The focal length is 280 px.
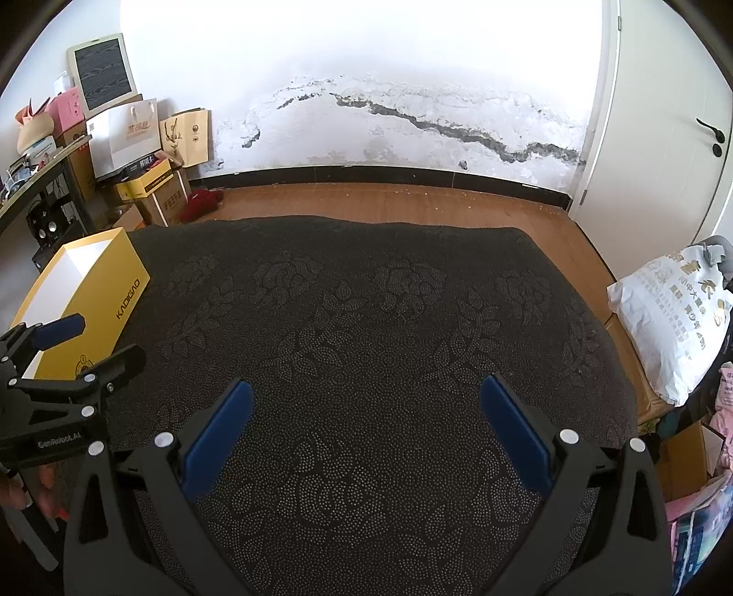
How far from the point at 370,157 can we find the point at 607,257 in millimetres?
1423

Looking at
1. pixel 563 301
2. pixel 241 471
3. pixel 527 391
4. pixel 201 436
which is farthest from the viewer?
pixel 563 301

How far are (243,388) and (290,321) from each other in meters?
0.222

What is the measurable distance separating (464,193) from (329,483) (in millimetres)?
1591

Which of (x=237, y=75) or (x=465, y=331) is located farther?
(x=237, y=75)

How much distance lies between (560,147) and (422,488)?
5.925 ft

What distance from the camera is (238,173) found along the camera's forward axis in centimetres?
148.8

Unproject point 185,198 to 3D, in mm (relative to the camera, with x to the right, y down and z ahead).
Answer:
(-1085, -609, 1329)

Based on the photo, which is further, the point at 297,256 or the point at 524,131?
the point at 524,131

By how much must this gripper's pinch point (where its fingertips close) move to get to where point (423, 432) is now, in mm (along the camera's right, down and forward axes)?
(49, 81, 101)

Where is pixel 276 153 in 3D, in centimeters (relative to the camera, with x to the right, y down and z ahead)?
(-53.2, -85.4, 140.7)

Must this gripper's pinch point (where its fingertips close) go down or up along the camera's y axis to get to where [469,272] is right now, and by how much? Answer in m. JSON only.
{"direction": "up", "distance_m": 0.076}

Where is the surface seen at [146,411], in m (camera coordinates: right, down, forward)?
(-0.251, 0.125, 0.225)

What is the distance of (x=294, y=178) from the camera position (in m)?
1.518

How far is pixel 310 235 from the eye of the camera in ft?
1.393

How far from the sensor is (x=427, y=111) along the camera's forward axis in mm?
1191

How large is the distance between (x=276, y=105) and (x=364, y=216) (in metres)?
0.820

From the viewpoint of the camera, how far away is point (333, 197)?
4.650 feet

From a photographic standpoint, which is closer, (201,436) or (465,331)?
(201,436)

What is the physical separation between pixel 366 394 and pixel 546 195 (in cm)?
176.8

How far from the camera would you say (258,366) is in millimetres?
274

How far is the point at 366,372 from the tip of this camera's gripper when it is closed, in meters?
0.147

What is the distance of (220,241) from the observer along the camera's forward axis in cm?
42.4

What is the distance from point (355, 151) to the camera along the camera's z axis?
139.4 centimetres

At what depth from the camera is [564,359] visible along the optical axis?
272 millimetres

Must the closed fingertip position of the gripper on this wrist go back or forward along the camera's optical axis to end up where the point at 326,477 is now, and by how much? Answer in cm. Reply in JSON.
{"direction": "forward", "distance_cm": 7.4}

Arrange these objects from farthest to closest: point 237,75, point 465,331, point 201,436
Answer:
point 237,75, point 465,331, point 201,436
